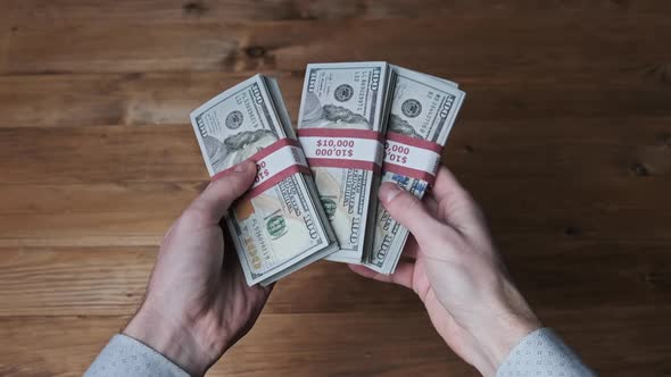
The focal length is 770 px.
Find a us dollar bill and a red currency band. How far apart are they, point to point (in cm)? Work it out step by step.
Us dollar bill: pixel (279, 207), depth ≈ 61.0 cm
Red currency band: pixel (274, 176), depth ≈ 60.8 cm
Difference in the image plane ≈ 2.4 cm
Depth difference = 61.0 - 60.8 = 0.2 cm
Distance = sqrt(difference in the image plane^2 + depth difference^2) = sqrt(2.4^2 + 0.2^2) = 2.4 cm
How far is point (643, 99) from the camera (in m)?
0.821
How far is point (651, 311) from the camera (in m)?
0.730
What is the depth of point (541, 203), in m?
0.771
